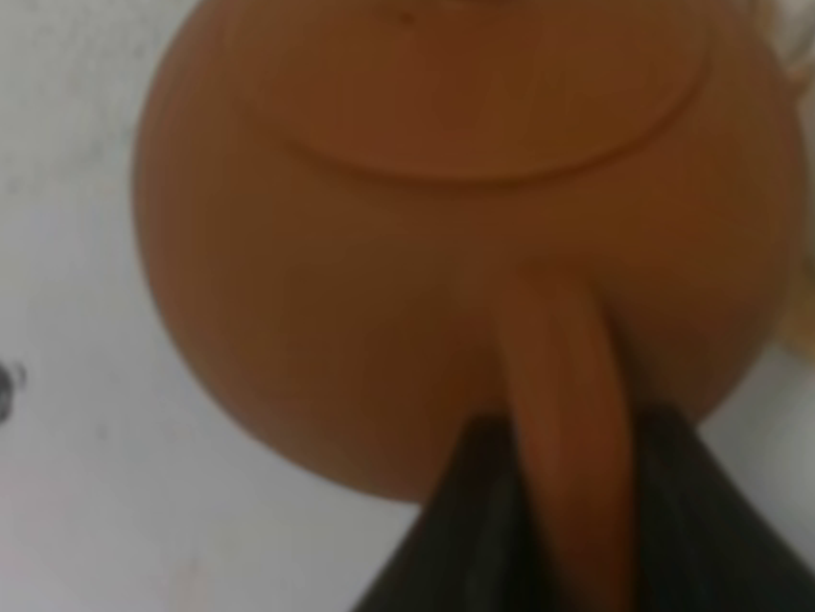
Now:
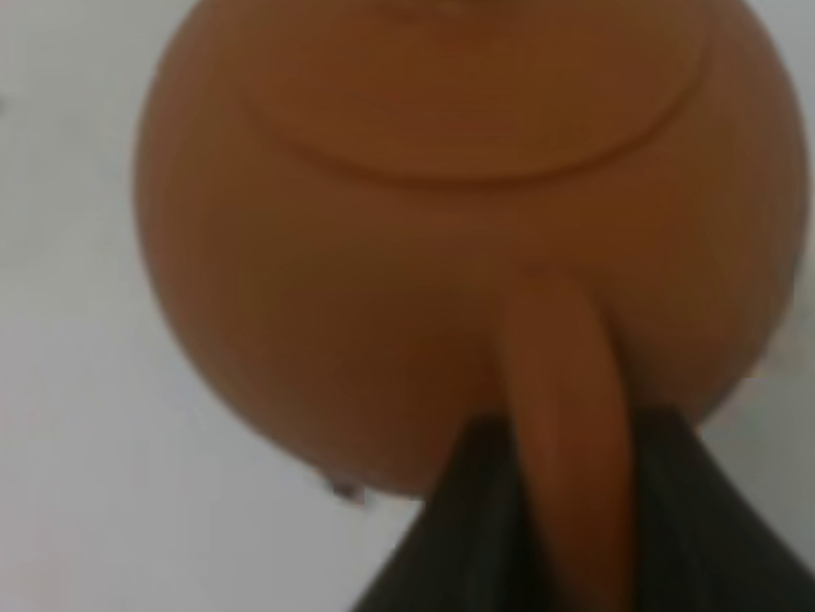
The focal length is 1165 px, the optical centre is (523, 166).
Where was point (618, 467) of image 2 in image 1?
on the gripper
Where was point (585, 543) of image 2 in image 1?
on the gripper
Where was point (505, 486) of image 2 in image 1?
on the gripper
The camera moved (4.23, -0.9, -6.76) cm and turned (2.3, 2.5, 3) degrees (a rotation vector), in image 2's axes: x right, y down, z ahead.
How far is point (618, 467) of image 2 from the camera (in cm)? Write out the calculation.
Match in image 1: it moves with the camera, so can't triangulate
Estimated depth ≈ 10.0 cm
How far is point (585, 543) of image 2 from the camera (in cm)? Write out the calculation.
Match in image 1: it moves with the camera, so can't triangulate
Estimated depth ≈ 9.8 cm
